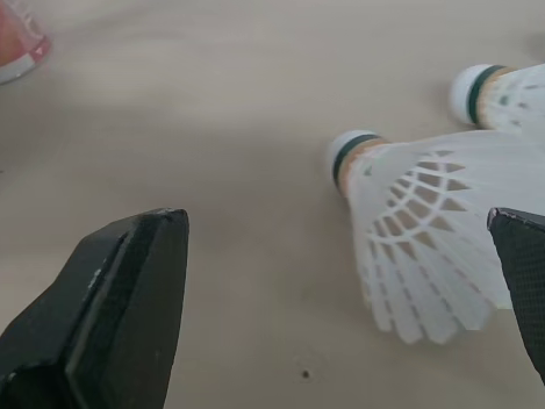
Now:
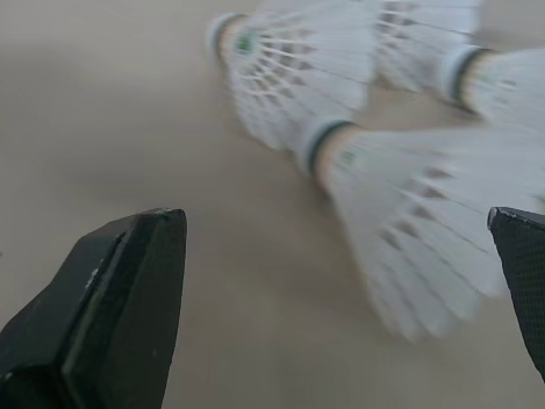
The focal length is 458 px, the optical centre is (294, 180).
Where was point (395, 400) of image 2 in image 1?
out of view
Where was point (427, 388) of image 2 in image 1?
out of view
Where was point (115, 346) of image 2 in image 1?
on the gripper
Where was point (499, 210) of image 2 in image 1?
on the gripper
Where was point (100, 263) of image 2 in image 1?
on the gripper
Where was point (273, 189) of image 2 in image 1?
out of view
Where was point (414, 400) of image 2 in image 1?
out of view
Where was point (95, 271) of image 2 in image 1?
on the gripper
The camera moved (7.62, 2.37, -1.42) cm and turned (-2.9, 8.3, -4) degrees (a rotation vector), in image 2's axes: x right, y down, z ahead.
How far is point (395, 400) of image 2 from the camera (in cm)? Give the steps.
Match in image 1: out of view, so can't triangulate
Depth by eye ≈ 10.3 cm
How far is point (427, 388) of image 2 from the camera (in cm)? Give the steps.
Match in image 1: out of view, so can't triangulate
Depth by eye ≈ 10.4 cm
